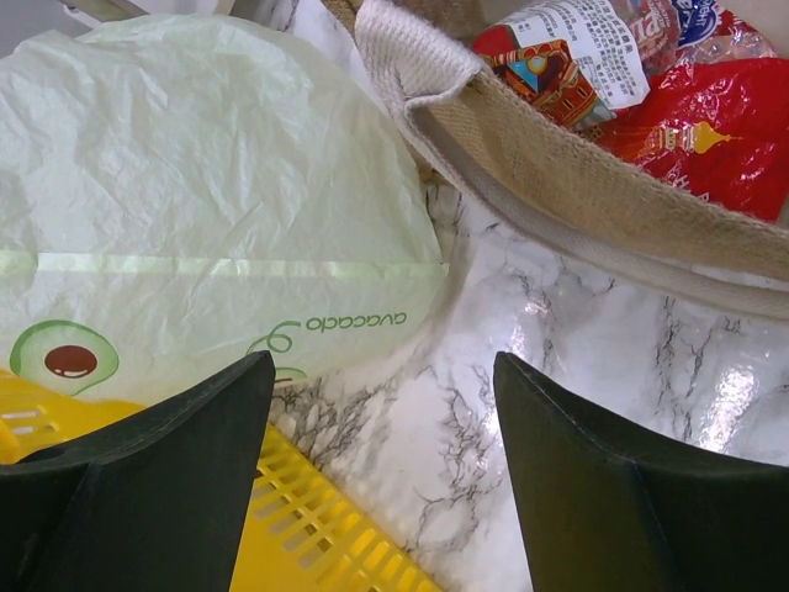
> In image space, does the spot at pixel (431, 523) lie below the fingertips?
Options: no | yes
yes
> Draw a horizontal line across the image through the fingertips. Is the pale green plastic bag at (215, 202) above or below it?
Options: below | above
above
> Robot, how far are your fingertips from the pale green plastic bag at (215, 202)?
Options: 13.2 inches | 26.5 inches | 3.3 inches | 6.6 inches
6.6 inches
